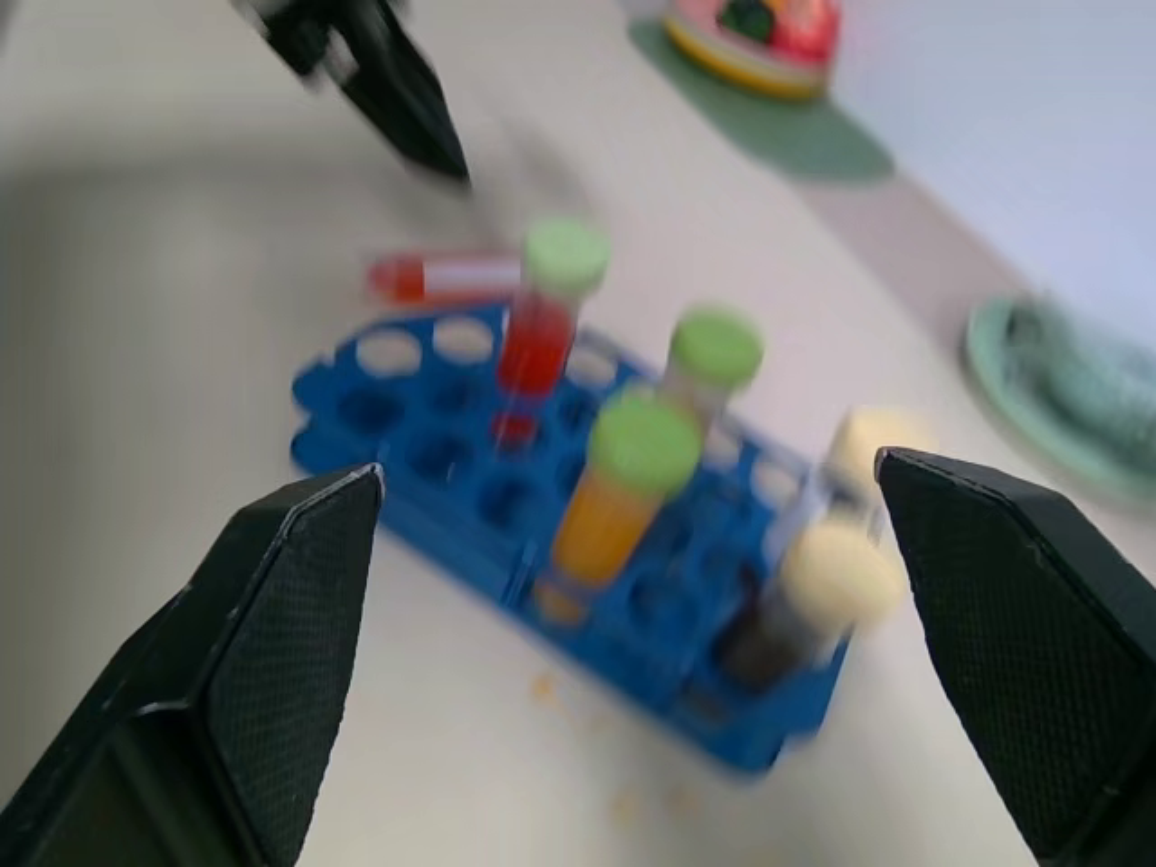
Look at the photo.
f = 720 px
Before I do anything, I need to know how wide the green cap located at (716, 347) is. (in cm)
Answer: Looks like 3cm.
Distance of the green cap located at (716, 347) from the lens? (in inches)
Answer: Somewhere near 10in.
